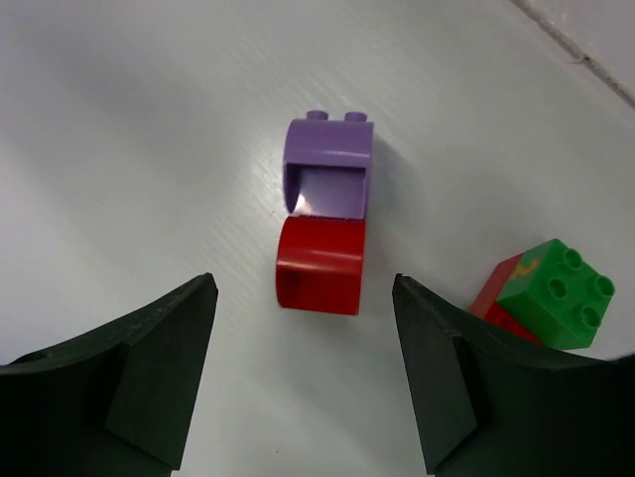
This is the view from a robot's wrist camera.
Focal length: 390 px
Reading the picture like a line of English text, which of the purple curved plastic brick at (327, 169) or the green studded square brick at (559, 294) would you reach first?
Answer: The purple curved plastic brick.
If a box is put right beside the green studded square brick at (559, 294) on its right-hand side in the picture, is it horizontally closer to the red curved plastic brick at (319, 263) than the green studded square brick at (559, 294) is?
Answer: No.
